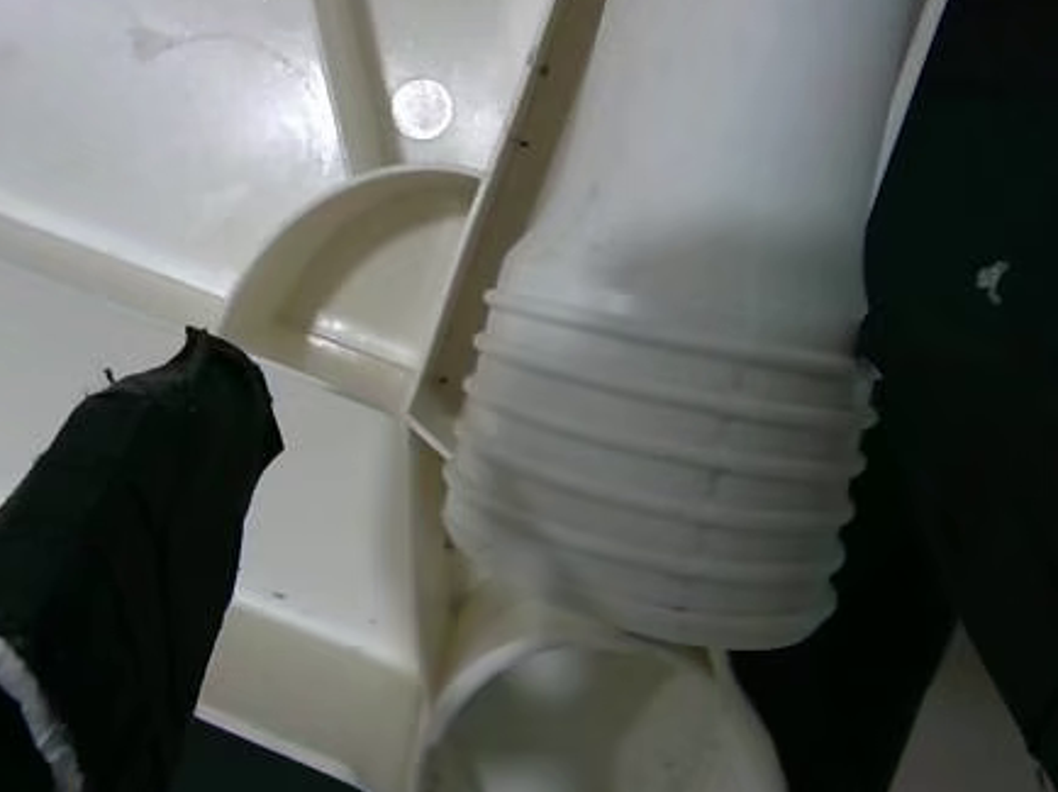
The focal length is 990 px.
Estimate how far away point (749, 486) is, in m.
0.107
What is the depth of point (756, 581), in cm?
10.7
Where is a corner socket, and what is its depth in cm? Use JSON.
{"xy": [596, 756], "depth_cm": 16.4}
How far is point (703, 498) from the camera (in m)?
0.107
